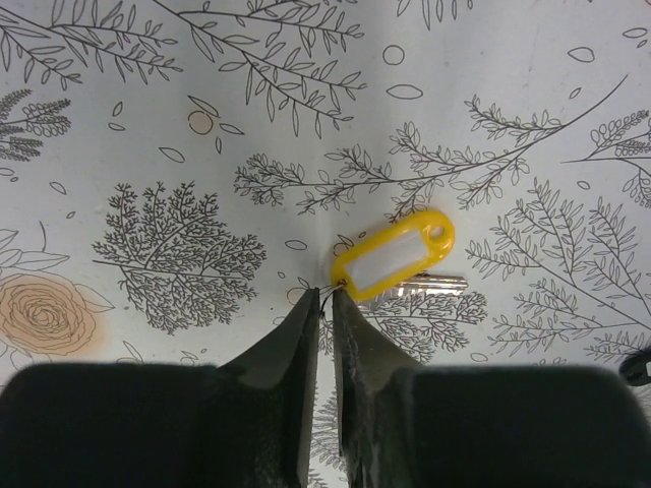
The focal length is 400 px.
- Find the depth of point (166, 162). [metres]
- It's 0.128 m away.
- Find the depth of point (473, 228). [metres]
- It's 0.147 m away.
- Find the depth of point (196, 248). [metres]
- It's 0.143 m away.
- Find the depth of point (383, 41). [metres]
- It's 0.116 m away.
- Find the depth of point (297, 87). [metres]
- It's 0.120 m away.
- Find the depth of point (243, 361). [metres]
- It's 0.082 m away.
